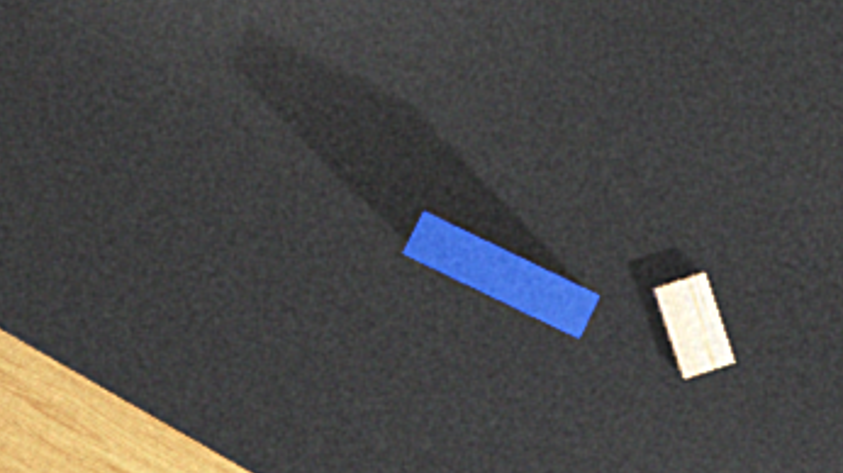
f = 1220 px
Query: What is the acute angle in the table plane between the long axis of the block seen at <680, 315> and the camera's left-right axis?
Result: 72°
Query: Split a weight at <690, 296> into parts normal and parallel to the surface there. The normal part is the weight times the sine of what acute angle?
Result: 90°
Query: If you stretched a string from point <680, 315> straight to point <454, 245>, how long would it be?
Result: 20.0 cm
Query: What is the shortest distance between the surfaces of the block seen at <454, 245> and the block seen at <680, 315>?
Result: 4.7 cm
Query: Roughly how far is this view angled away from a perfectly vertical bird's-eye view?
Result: 5°
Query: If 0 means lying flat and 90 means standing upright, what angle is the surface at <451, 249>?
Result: 0°
